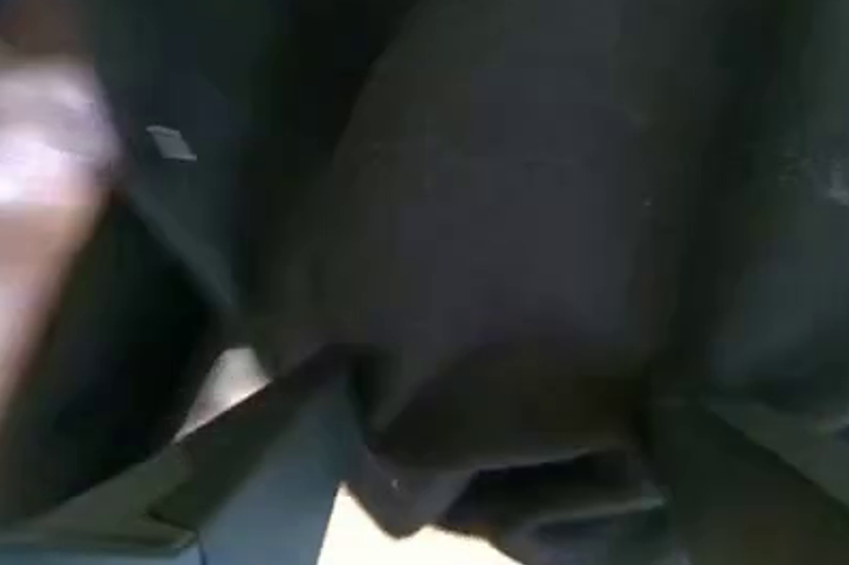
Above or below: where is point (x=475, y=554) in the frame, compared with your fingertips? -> below
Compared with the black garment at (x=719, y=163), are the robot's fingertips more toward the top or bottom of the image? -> bottom
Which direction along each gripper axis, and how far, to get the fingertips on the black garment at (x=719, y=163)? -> 3.2 cm to the right, 3.7 cm up and 0.6 cm forward
